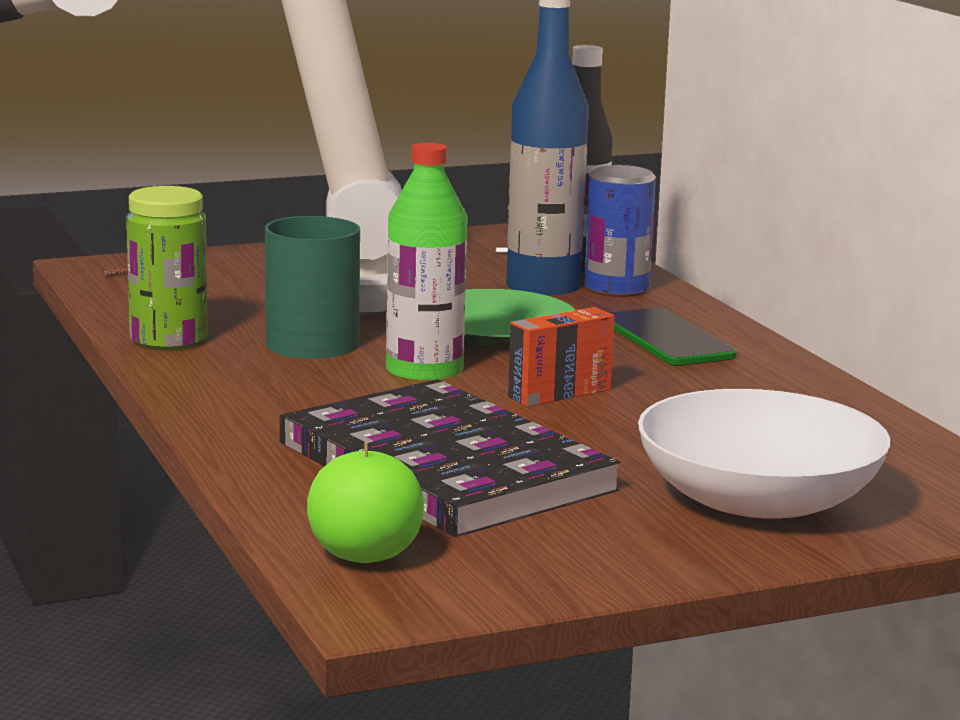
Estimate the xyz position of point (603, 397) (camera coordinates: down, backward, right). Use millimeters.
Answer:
(32, -1732, 106)

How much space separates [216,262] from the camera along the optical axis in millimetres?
2100

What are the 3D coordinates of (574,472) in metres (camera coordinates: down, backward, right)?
(0.084, -1.499, 0.070)

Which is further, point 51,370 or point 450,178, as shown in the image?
point 450,178

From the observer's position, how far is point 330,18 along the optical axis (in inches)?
73.49

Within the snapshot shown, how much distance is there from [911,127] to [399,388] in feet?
1.878

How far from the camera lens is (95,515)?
11.198 feet

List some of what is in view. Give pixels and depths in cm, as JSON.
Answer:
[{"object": "box", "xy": [560, 356], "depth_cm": 170.8}, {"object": "bottle", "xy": [548, 165], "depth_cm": 197.8}]

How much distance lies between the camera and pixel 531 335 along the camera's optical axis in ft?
5.524

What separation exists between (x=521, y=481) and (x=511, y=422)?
12.5cm

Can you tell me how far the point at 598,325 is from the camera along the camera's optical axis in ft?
5.651

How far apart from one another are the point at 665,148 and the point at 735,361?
0.565 meters

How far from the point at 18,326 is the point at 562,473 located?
1.955 m

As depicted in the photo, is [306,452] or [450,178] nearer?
[306,452]

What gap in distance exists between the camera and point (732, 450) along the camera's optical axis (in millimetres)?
1581

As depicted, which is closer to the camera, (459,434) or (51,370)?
(459,434)

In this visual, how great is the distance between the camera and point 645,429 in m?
1.526

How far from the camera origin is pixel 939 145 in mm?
1848
